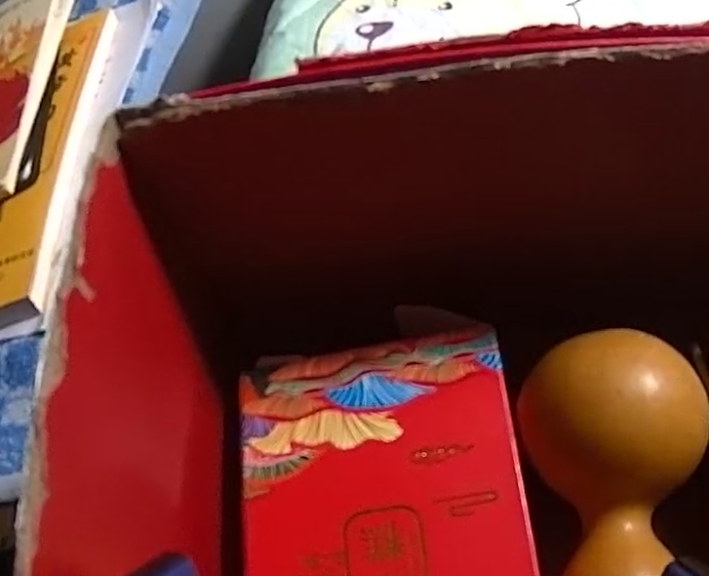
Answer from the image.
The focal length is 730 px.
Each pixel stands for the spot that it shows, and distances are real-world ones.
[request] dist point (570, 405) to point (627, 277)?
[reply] 5.9 centimeters
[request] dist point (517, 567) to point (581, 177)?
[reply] 10.6 centimeters
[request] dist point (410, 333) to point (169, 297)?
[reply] 7.6 centimeters
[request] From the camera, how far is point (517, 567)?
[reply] Its depth is about 17.2 centimeters.
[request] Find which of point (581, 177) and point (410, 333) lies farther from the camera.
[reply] Probably point (410, 333).
